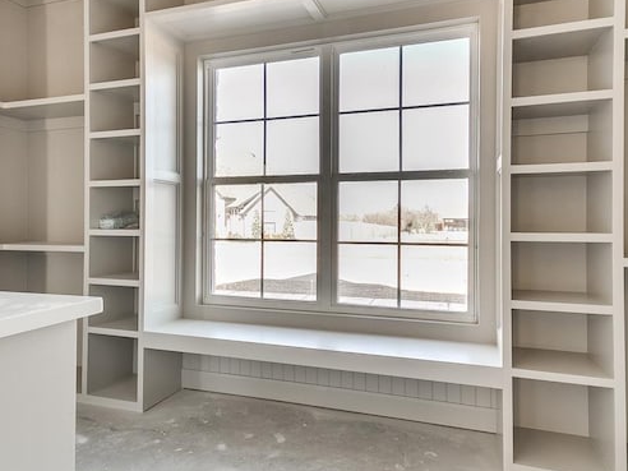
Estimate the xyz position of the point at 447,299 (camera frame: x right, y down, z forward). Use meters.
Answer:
(0.77, 0.37, 2.50)

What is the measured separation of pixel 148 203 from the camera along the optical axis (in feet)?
8.59

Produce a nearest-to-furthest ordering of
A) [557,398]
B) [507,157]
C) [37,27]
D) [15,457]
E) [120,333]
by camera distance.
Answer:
[15,457] → [507,157] → [557,398] → [120,333] → [37,27]

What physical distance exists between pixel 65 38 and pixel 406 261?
2.96 m

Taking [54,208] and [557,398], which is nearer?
[557,398]

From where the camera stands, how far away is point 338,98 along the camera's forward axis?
2671 mm

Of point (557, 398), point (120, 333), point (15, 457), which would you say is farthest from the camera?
point (120, 333)

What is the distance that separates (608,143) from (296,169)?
1.69 m

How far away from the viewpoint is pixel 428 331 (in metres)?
2.49

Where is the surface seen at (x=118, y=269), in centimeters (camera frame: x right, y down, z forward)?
(-135, 23, 298)

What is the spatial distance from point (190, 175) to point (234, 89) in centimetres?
67

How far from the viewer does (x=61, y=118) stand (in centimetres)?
318

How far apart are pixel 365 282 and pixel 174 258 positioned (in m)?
1.29

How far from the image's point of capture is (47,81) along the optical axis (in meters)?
3.23

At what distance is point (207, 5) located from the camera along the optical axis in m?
2.40

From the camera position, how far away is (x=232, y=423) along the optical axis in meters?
2.48

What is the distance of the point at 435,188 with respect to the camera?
2.52 meters

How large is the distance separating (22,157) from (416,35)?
118 inches

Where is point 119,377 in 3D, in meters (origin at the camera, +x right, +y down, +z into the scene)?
(-1.34, 0.97, 3.01)

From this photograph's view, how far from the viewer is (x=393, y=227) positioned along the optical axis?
260cm

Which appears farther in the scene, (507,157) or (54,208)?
(54,208)

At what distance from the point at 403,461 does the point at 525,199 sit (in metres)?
1.45

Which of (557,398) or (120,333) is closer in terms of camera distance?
(557,398)
